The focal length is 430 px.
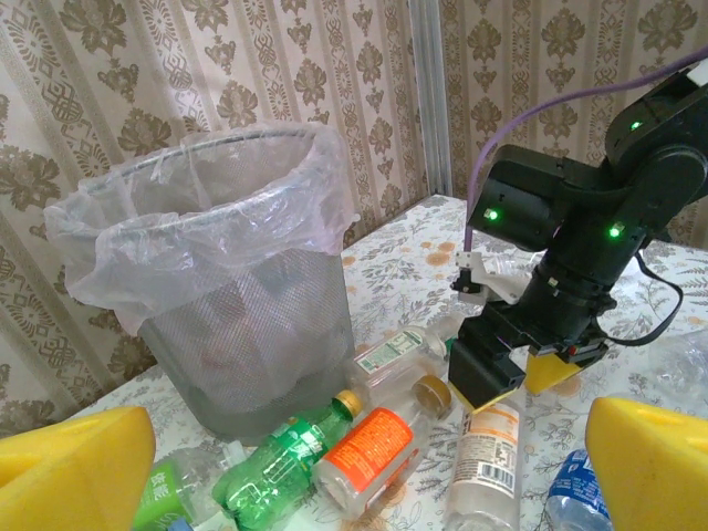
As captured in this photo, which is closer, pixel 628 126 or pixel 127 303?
pixel 628 126

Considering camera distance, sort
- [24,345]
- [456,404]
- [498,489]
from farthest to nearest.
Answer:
[24,345]
[456,404]
[498,489]

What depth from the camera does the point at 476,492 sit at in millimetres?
336

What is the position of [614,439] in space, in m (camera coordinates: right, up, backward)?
(0.050, -0.034, -0.083)

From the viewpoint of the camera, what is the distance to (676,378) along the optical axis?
445 mm

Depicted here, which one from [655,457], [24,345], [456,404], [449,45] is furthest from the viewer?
[449,45]

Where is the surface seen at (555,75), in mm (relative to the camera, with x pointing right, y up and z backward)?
(335, 322, -722)

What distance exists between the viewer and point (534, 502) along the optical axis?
14.55 inches

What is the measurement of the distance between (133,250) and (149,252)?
0.011m

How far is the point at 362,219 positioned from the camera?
2.866ft

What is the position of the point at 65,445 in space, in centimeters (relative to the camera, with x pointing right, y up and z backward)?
(-5.1, -3.1, -7.4)

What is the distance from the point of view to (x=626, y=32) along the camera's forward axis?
0.626 meters

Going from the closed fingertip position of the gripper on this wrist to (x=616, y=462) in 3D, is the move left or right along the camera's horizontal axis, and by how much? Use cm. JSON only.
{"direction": "right", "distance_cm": 4.8}

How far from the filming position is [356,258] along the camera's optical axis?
781mm

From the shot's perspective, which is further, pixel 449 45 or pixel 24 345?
pixel 449 45

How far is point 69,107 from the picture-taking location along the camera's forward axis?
48.6 centimetres

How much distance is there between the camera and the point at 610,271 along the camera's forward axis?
31.9 cm

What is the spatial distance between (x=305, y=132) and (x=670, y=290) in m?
0.509

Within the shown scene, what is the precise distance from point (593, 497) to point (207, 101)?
617mm

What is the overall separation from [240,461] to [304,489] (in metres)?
0.067

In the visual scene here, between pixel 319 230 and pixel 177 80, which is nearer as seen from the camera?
pixel 319 230

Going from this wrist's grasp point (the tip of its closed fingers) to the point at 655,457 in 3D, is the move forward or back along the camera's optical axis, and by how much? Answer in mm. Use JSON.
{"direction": "back", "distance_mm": 22}

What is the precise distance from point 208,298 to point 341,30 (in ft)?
1.869

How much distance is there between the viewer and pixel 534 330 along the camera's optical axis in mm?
346

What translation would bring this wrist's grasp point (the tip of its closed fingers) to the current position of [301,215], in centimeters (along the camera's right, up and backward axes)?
(-4.7, 7.5, -25.3)

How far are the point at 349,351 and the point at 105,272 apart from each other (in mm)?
267

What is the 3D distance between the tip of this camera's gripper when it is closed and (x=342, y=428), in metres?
0.370
